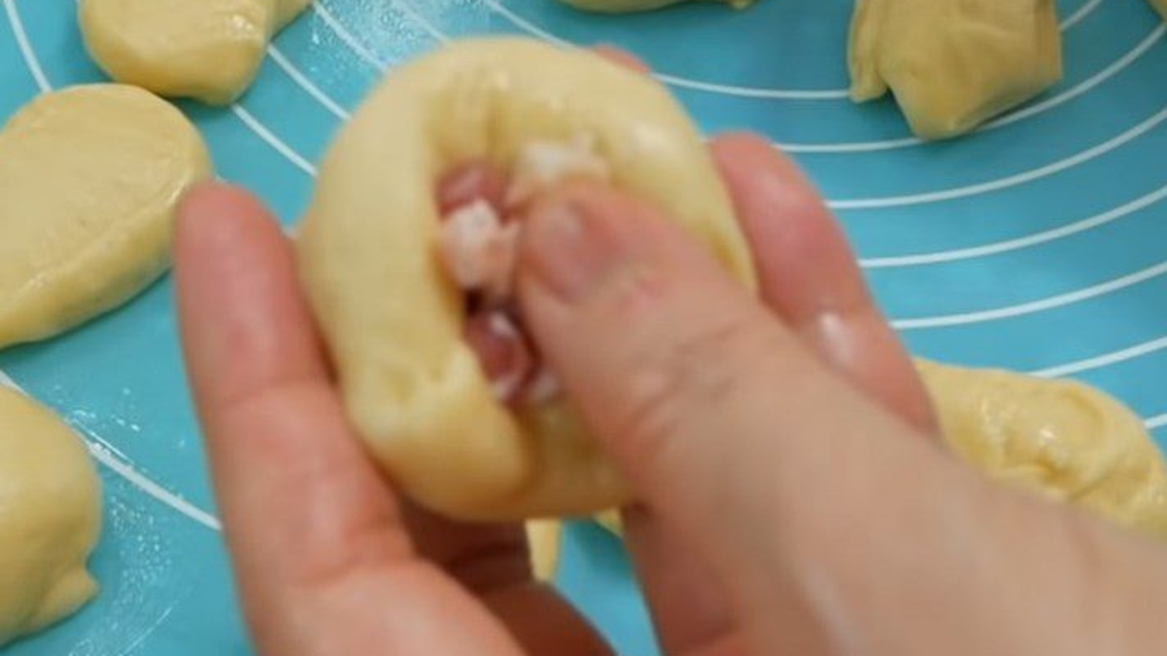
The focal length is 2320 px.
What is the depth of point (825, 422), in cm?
22.2
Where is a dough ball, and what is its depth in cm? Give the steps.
Position in the image: (428, 309)
Opposite edges: (415, 499), (536, 43)
Size in pixels = √((536 − 415)² + (499 − 43)²) = 472 px
Physical size ≈ 5.3 cm
Depth = focal length × physical size ÷ size in pixels = 2320 × 5.3 ÷ 472 = 26.1 cm
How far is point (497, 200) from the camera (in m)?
0.259
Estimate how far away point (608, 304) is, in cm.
23.3
